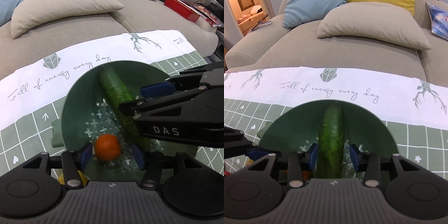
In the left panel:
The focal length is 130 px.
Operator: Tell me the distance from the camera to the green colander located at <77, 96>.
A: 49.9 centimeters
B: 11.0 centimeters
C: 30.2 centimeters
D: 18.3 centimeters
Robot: D: 18.3 centimeters
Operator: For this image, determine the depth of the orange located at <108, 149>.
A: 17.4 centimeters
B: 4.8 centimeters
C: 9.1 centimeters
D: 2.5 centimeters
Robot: A: 17.4 centimeters
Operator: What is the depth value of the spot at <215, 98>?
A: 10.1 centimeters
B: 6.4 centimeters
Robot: B: 6.4 centimeters
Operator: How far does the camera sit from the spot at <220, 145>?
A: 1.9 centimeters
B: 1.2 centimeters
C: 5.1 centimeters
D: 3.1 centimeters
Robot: C: 5.1 centimeters
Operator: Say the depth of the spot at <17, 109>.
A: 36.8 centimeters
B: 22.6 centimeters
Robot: B: 22.6 centimeters
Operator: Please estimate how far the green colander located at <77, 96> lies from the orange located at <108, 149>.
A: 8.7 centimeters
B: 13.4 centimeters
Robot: A: 8.7 centimeters
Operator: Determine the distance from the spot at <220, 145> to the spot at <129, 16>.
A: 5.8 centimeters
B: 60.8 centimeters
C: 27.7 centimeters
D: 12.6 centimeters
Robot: B: 60.8 centimeters
